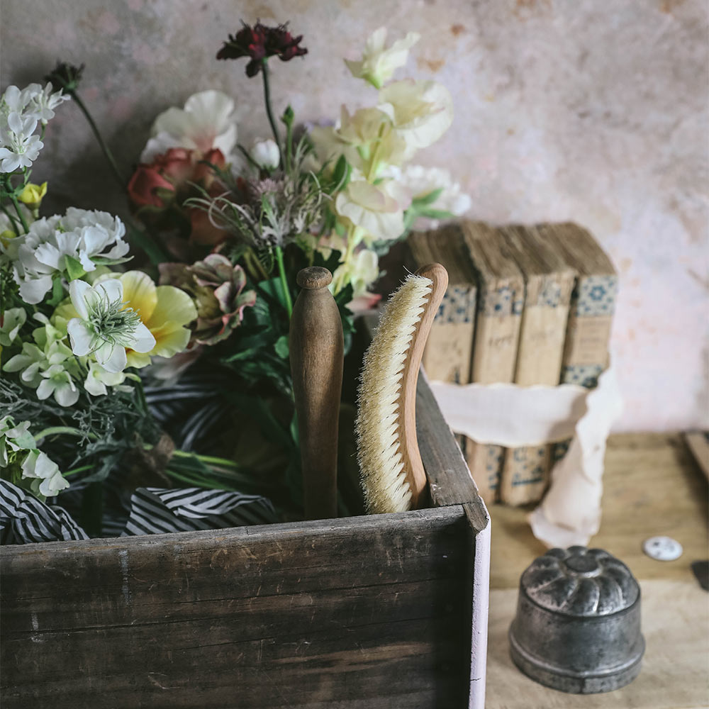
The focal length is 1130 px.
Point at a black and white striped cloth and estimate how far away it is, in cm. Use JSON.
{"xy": [195, 510], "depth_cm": 67.2}
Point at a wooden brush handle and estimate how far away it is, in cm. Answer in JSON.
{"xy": [317, 387], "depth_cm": 63.7}
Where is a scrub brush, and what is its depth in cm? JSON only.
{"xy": [395, 395], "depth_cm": 62.4}
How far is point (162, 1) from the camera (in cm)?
83.8
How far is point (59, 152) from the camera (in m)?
0.882
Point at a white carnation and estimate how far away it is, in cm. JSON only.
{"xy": [64, 244], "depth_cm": 65.1}
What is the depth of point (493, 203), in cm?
95.2
